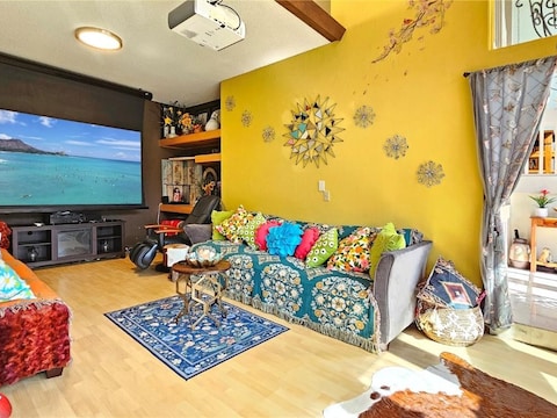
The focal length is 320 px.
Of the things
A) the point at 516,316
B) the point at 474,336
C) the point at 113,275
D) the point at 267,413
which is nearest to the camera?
the point at 267,413

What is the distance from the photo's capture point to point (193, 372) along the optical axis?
1.92m

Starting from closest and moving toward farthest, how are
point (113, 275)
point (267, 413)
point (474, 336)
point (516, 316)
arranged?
point (267, 413) < point (474, 336) < point (516, 316) < point (113, 275)

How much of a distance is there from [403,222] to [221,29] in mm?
2257

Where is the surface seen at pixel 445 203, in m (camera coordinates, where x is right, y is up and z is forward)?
(1.42, 0.05, 2.74)

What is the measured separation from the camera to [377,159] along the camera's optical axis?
10.2 ft

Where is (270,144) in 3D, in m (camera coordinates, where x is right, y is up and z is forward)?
(-0.10, 0.82, 4.03)

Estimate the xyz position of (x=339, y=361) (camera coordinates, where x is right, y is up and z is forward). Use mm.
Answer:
(399, -1008, 2098)

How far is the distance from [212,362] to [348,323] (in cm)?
101

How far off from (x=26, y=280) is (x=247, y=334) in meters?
1.66

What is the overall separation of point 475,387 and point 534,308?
1.61 metres

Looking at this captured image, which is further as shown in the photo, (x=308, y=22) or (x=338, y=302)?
(x=308, y=22)

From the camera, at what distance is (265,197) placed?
4153mm

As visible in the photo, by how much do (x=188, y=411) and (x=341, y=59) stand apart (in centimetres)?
334

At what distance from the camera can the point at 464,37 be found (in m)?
2.61

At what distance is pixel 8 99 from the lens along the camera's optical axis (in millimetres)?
3839

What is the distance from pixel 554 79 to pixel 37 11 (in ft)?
13.9

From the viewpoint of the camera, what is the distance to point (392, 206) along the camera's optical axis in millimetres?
3039

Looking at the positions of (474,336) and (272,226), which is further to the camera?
(272,226)

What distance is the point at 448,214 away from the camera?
2728 millimetres

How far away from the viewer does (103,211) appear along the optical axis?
16.4ft

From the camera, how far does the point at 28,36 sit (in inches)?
125

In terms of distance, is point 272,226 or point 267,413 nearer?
point 267,413
